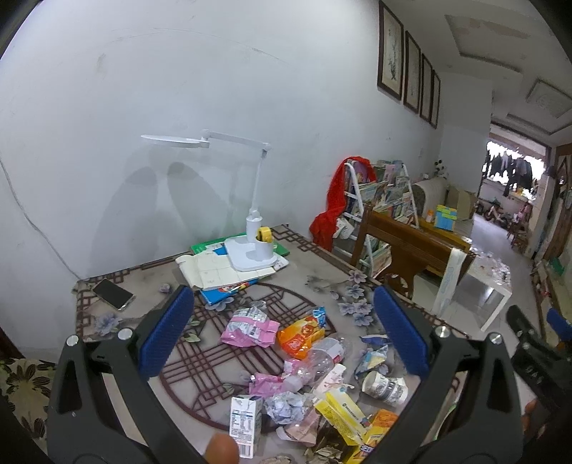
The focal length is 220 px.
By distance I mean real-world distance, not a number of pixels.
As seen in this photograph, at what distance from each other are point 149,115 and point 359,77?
109.0cm

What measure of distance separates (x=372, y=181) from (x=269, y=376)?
1.203 metres

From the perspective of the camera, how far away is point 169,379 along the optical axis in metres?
0.318

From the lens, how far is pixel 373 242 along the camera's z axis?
1172mm

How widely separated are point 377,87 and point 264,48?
876 mm

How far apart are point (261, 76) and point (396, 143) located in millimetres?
1340

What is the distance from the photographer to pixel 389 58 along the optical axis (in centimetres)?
109.3

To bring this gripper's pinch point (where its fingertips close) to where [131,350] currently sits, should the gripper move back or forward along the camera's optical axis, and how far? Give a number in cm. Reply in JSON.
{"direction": "back", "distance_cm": 7.2}

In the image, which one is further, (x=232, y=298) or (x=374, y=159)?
(x=374, y=159)

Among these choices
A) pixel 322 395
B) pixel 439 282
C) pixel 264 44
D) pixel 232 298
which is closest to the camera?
pixel 322 395

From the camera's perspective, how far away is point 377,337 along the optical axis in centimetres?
46.4

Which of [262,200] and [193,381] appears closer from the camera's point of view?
[193,381]

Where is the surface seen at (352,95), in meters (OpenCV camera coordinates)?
(0.375, -0.711, 1.020)

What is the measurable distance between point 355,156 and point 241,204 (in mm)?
781

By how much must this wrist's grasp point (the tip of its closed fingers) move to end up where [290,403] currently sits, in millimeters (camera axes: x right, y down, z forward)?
(11, 244, 129)

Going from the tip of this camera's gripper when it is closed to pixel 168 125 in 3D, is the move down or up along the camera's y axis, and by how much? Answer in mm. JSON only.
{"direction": "up", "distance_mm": 339}

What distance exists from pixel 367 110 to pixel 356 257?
93.3 cm

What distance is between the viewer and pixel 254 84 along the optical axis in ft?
2.224

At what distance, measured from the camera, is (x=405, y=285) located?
638 mm

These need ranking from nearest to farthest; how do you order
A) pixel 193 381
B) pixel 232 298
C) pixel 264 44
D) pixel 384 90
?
pixel 193 381, pixel 232 298, pixel 264 44, pixel 384 90

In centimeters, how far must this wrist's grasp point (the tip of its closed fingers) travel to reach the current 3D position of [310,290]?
52.7

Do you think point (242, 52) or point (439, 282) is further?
point (439, 282)

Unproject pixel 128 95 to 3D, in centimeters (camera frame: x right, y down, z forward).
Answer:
(-44.7, -37.2, 43.4)

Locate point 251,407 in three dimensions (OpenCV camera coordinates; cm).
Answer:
(-4.8, 26.8, 23.7)

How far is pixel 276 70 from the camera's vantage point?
70.3 centimetres

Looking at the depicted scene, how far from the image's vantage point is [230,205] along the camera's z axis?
82.2 cm

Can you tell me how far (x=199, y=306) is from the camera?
1.730ft
